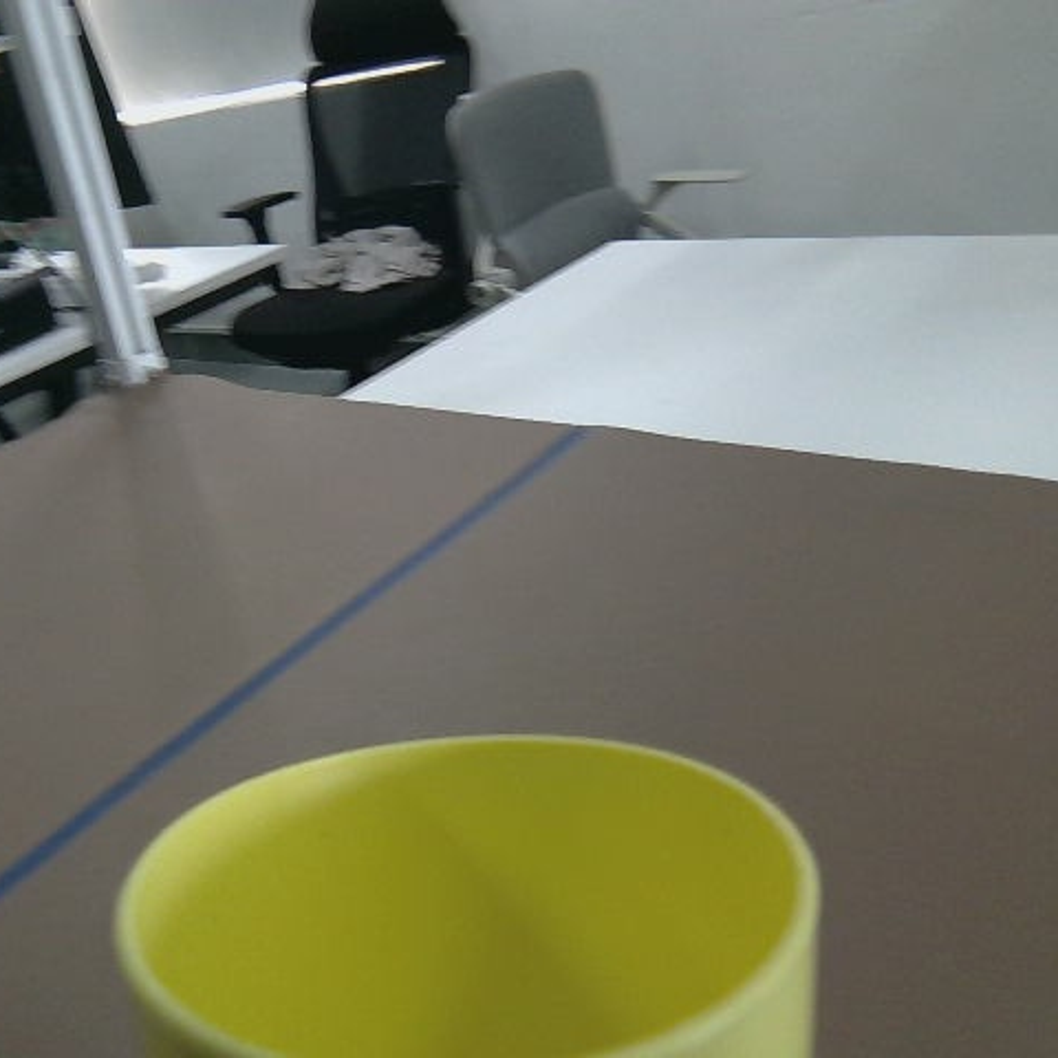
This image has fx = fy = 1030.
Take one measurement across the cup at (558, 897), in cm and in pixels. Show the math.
True size ≈ 8.0 cm
Edge pixels: (120, 897), (818, 897)
Size in the image = 818 - 120 = 698 px
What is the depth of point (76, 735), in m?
0.42
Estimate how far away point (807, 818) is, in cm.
29.5
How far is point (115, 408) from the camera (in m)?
0.84
